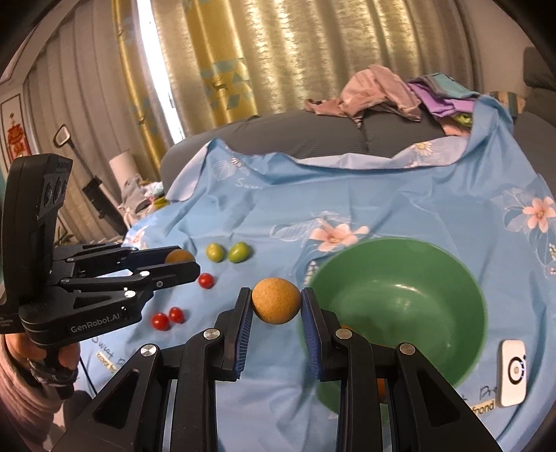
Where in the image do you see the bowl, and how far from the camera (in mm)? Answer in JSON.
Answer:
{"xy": [399, 257], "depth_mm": 250}

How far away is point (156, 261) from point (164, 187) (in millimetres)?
745

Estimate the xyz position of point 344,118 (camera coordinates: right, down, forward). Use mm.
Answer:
(211, -373, 565)

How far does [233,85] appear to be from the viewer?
873 mm

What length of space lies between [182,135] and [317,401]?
127.3 cm

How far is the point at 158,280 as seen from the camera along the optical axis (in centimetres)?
13.2

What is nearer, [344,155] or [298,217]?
[298,217]

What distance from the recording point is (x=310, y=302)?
0.336ft

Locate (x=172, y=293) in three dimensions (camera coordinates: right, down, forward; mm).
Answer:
(-201, 106, 369)

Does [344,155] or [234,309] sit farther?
[344,155]

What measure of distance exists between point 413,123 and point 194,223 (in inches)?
28.02

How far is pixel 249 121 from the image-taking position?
683 millimetres

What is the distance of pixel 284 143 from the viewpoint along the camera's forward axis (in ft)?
2.008

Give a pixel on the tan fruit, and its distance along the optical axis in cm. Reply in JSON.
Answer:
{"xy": [276, 301], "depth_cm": 10.5}

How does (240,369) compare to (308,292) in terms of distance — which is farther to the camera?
(308,292)

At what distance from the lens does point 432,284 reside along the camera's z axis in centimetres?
22.3

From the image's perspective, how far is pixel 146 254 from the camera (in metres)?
0.159

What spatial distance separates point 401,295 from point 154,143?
1.395m

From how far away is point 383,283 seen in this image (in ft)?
0.878
